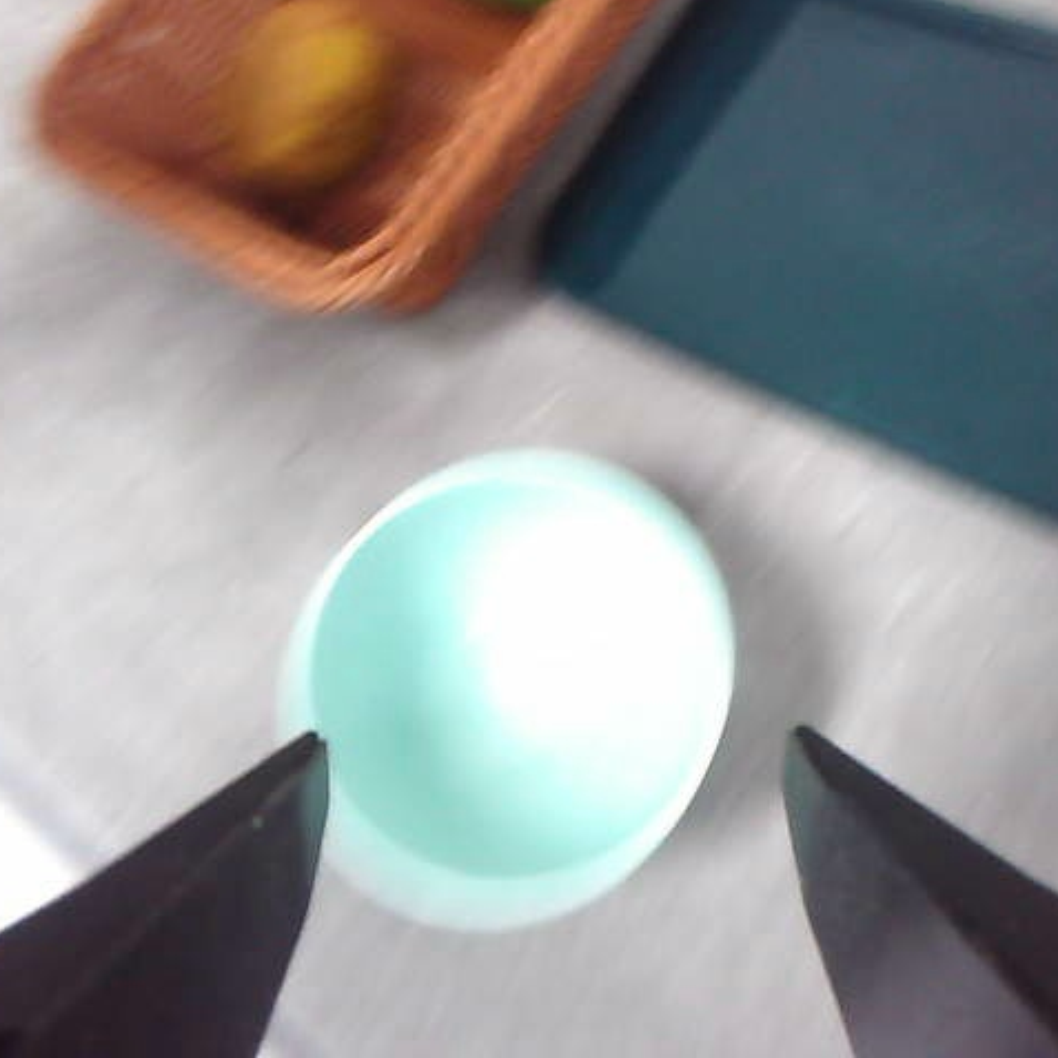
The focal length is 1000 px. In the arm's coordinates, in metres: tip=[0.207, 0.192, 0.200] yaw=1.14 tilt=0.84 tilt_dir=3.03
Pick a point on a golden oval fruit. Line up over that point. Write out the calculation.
Golden oval fruit: pixel (298, 94)
Spot straight below the gripper: (763, 878)
Offset right in the picture ≈ -0.135 m
Offset up in the picture ≈ 0.259 m
Picture right, in the arm's axes = (cos(yaw), sin(yaw)) = (cos(1.14), sin(1.14)) = (0.418, 0.909)
Picture up, in the arm's axes = (-sin(yaw), cos(yaw)) = (-0.909, 0.418)
Move = offset right × picture right + offset up × picture up = -0.135 × (0.418, 0.909) + 0.259 × (-0.909, 0.418) = (-0.292, -0.014) m
Target = tip + move = (0.207, 0.192) + (-0.292, -0.014) = (-0.085, 0.178) m
Distance to move = √((-0.292)² + (-0.014)²) = 0.292 m
Lined up already (within 0.02 m)? 0.292 ≥ 0.02, so no
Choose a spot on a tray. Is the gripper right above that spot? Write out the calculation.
Tray: pixel (937, 240)
Spot straight below the gripper: (763, 878)
Offset right in the picture ≈ 0.070 m
Offset up in the picture ≈ 0.192 m
Picture right, in the arm's axes = (cos(yaw), sin(yaw)) = (cos(1.14), sin(1.14)) = (0.418, 0.909)
Picture up, in the arm's axes = (-sin(yaw), cos(yaw)) = (-0.909, 0.418)
Move = offset right × picture right + offset up × picture up = 0.070 × (0.418, 0.909) + 0.192 × (-0.909, 0.418) = (-0.145, 0.144) m
Target = tip + move = (0.207, 0.192) + (-0.145, 0.144) = (0.062, 0.336) m
Distance to move = √((-0.145)² + 0.144²) = 0.204 m
Lined up (within 0.02 m)? 0.204 ≥ 0.02, so no
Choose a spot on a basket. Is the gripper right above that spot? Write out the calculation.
Basket: pixel (409, 234)
Spot straight below the gripper: (763, 878)
Offset right in the picture ≈ -0.085 m
Offset up in the picture ≈ 0.184 m
Picture right, in the arm's axes = (cos(yaw), sin(yaw)) = (cos(1.14), sin(1.14)) = (0.418, 0.909)
Picture up, in the arm's axes = (-sin(yaw), cos(yaw)) = (-0.909, 0.418)
Move = offset right × picture right + offset up × picture up = -0.085 × (0.418, 0.909) + 0.184 × (-0.909, 0.418) = (-0.203, 0.000) m
Target = tip + move = (0.207, 0.192) + (-0.203, 0.000) = (0.004, 0.192) m
Distance to move = √((-0.203)² + 0.000²) = 0.203 m
Lined up (within 0.02 m)? 0.203 ≥ 0.02, so no
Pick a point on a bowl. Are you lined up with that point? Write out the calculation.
Bowl: pixel (509, 684)
Spot straight below the gripper: (763, 878)
Offset right in the picture ≈ -0.075 m
Offset up in the picture ≈ 0.059 m
Picture right, in the arm's axes = (cos(yaw), sin(yaw)) = (cos(1.14), sin(1.14)) = (0.418, 0.909)
Picture up, in the arm's axes = (-sin(yaw), cos(yaw)) = (-0.909, 0.418)
Move = offset right × picture right + offset up × picture up = -0.075 × (0.418, 0.909) + 0.059 × (-0.909, 0.418) = (-0.085, -0.044) m
Target = tip + move = (0.207, 0.192) + (-0.085, -0.044) = (0.122, 0.148) m
Distance to move = √((-0.085)² + (-0.044)²) = 0.096 m
Lined up (within 0.02 m)? 0.096 ≥ 0.02, so no
